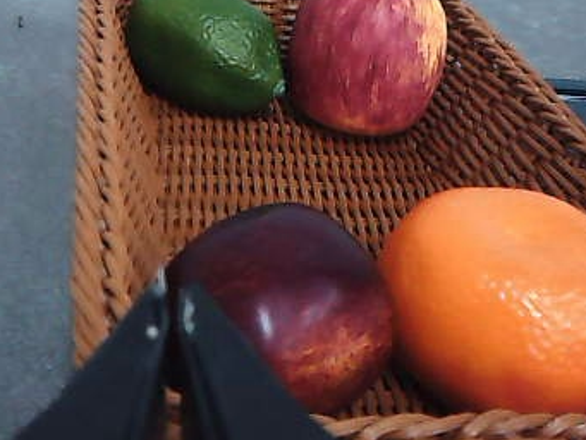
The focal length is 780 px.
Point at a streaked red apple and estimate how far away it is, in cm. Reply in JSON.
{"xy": [366, 54], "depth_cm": 33.6}
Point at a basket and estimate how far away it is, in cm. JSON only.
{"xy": [164, 171], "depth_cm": 33.7}
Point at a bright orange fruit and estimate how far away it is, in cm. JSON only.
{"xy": [519, 299], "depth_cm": 21.2}
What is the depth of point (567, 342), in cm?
20.7
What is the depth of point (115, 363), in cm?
9.9
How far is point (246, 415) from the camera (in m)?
0.087
